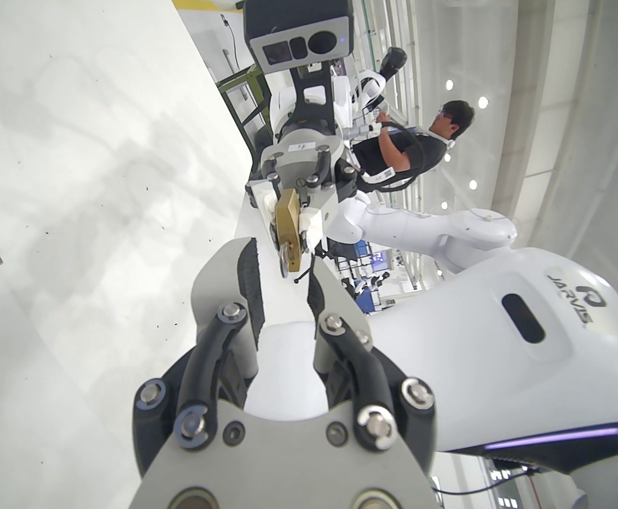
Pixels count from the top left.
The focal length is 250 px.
Which is nearer to us in this shot, pixel column 64, row 202 or the key @ column 287, row 258? the key @ column 287, row 258
Which is nearer to us in this shot, pixel column 339, row 223 or the brass padlock @ column 287, row 215? the brass padlock @ column 287, row 215
Which is nearer to us in this shot, pixel column 213, row 316 or pixel column 156, row 281? pixel column 213, row 316
Which is nearer to us in this shot, pixel column 234, row 95 or pixel column 539, row 127? pixel column 234, row 95
